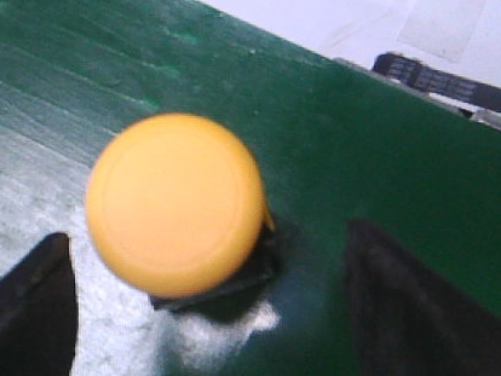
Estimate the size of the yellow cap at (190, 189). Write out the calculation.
Actual size ≈ 3.7 cm
Edges: (111, 269), (239, 141)
Size in pixels = sqrt((239 - 111)^2 + (269 - 141)^2) = 181 px
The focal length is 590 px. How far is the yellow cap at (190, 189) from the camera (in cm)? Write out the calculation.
Depth = focal length * actual size / size in pixels = 590 * 3.7 / 181 = 12.1 cm
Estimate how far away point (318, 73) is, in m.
0.208
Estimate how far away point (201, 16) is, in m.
0.220
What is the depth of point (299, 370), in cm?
17.5
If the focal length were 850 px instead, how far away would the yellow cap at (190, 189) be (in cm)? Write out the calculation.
Depth = focal length * actual size / size in pixels = 850 * 3.7 / 181 = 17.4 cm
